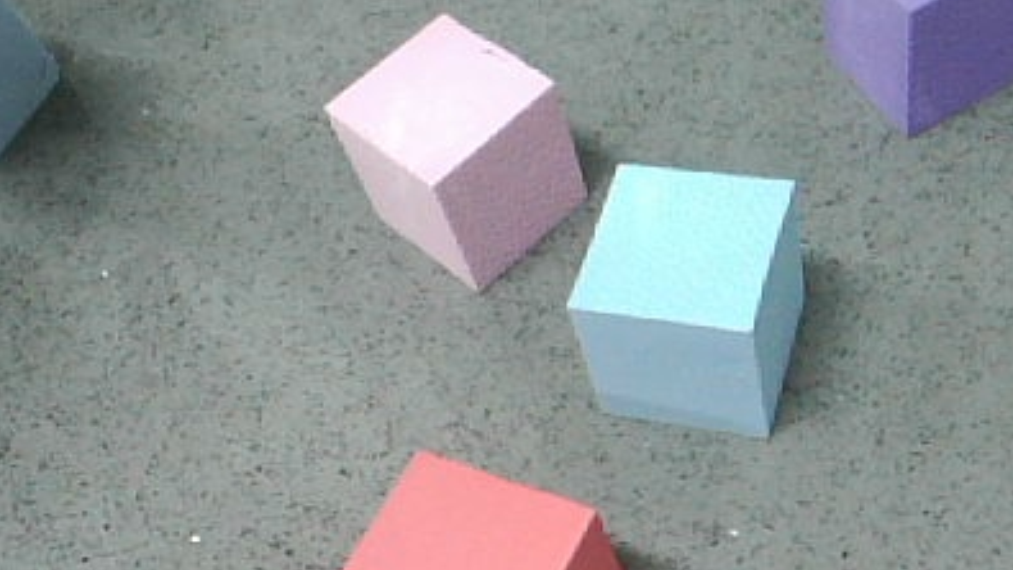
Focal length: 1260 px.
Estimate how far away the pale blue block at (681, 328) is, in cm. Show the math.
Real size ≈ 8.3 cm
Opposite edges: (667, 421), (706, 172)
Apparent size = √((706 − 667)² + (421 − 172)²) = 252 px
Distance = focal length × real size / apparent size = 1260 × 8.3 / 252 = 41.5 cm
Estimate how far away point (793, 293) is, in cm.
43.0
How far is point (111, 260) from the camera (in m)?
0.518
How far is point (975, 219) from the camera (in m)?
0.461
